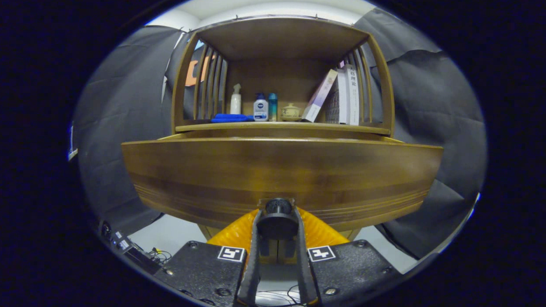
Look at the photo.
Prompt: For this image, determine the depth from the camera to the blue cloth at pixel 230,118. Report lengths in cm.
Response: 47.5

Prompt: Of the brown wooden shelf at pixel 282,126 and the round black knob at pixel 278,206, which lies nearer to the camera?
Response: round black knob

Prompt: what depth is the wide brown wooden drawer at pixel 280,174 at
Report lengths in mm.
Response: 128

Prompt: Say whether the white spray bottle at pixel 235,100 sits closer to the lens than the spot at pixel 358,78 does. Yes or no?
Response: no

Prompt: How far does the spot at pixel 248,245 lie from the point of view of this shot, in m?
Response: 0.074

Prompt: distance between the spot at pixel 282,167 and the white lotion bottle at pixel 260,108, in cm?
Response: 49.3

